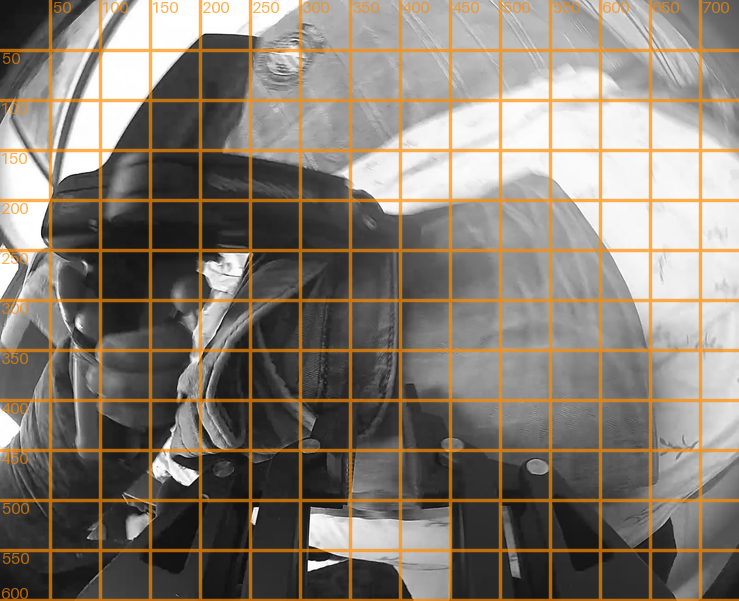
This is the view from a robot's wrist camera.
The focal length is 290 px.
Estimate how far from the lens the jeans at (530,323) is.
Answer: 12.8 centimetres
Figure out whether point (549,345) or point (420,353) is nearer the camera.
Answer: point (549,345)
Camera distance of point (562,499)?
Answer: 5.2 centimetres
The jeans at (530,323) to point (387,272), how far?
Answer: 8.3 centimetres
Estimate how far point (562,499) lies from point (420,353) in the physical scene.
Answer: 10.8 centimetres
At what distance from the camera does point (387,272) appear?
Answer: 16.2 centimetres
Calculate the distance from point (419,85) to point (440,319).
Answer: 42.8 centimetres
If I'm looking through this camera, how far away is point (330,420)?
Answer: 9.6 centimetres
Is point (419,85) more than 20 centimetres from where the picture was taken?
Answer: yes
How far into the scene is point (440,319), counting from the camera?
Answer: 15.9 centimetres
